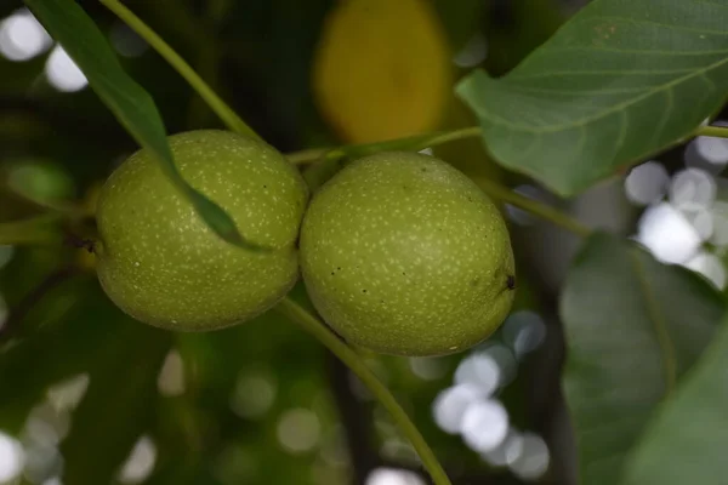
the green walnut seen at (407, 257), width
Round it. -> Roughly 4 centimeters.
What depth does the camera see the green walnut seen at (407, 257) at? Round it. -> Roughly 26 centimeters.
